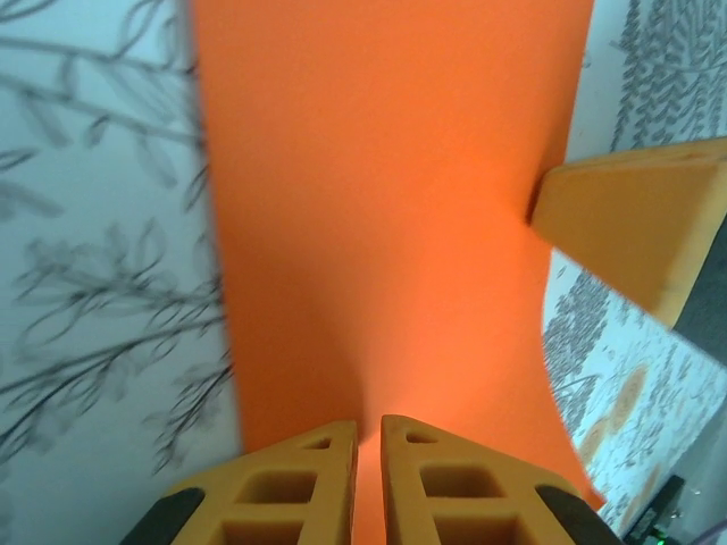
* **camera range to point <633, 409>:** 24.8 cm.
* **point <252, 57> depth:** 5.8 cm.
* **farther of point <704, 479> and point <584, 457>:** Point <704, 479>.
